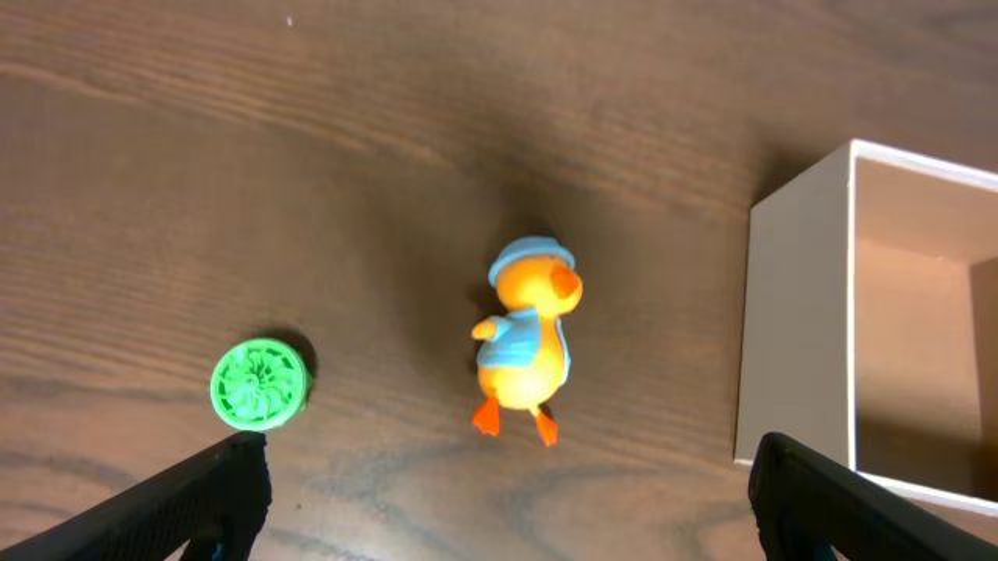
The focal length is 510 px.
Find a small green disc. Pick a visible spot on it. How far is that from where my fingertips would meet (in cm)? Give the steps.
Where the fingertips would meet: at (497, 460), depth ≈ 9.5 cm
Small green disc: at (261, 381), depth ≈ 28.7 cm
Forward = object depth − fingertip depth = 28.7 − 9.5 = 19.2 cm
Right of the fingertips ≈ -13.6 cm
Down from the fingertips ≈ 2.3 cm
Distance = √(forward² + right² + down²) = √(19.2² + (-13.6)² + 2.3²) = 23.6 cm
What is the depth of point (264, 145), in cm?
35.2
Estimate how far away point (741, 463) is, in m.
0.332
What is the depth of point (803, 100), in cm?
42.0
